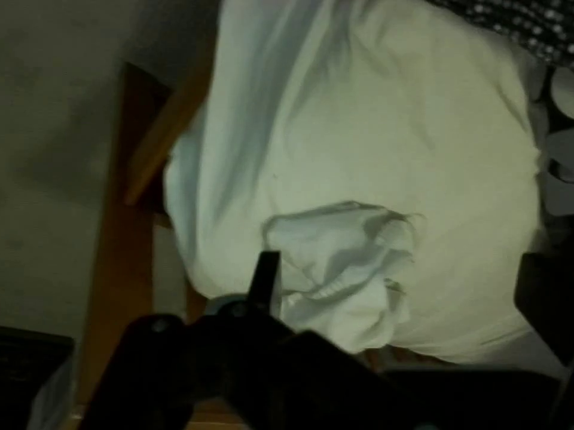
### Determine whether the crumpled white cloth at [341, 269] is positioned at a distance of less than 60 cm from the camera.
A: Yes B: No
A

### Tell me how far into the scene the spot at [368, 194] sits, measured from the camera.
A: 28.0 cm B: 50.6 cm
B

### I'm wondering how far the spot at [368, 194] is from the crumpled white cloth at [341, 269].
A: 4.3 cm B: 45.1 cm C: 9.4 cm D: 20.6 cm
C

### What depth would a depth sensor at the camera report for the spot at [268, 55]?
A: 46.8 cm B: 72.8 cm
A

